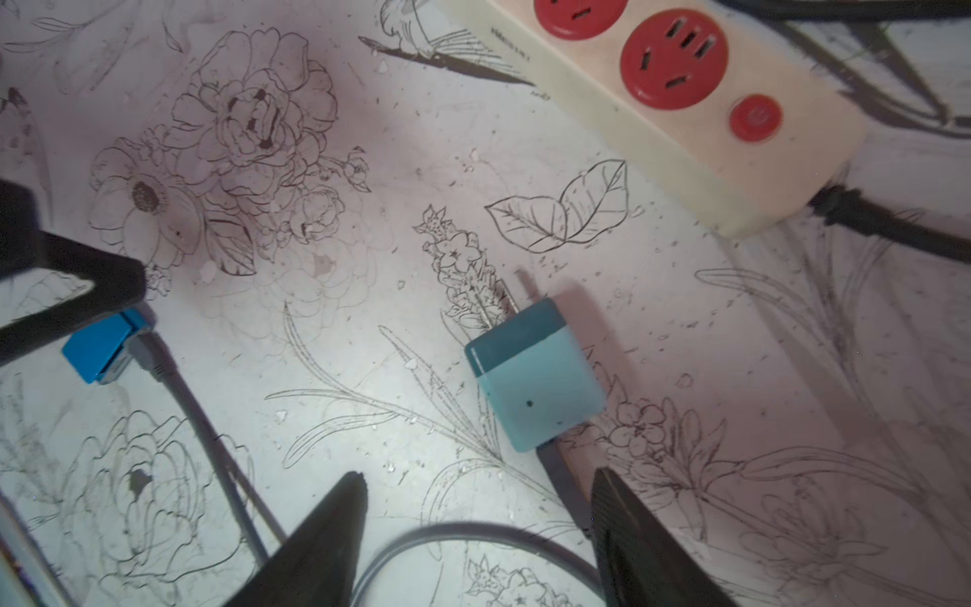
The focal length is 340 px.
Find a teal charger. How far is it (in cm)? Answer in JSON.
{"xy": [534, 374], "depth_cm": 13.0}
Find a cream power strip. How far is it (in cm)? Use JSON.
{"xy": [726, 123], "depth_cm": 12.3}
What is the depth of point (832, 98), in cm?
11.7
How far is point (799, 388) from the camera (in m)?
0.136
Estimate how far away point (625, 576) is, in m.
0.078
